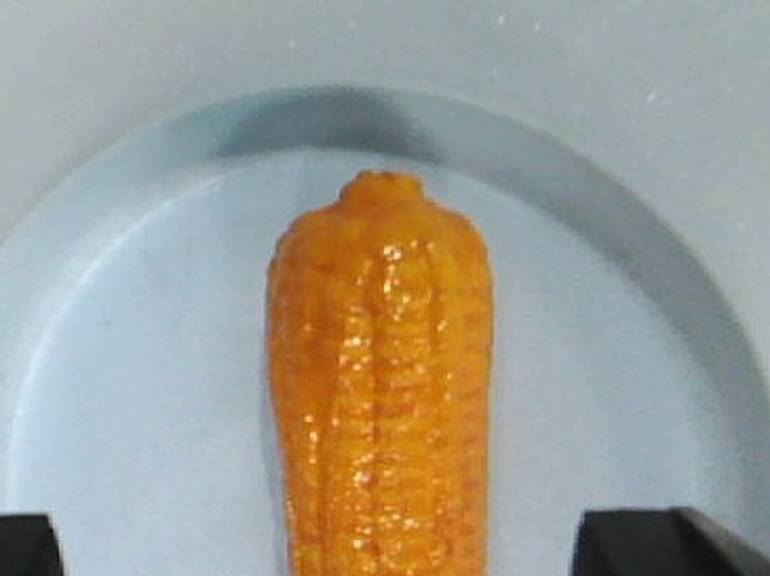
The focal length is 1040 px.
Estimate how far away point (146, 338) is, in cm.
23.9
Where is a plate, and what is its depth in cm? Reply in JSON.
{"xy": [100, 399], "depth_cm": 24.2}
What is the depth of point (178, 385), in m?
0.239
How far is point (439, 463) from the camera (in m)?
0.190
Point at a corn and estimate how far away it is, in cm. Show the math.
Pixel: (380, 279)
Edge pixels: (287, 508), (484, 508)
Apparent size = 484 - 287 = 197 px
Actual size: about 3.7 cm
Distance from the camera = focal length * actual size / apparent size = 1040 * 3.7 / 197 = 19.5 cm
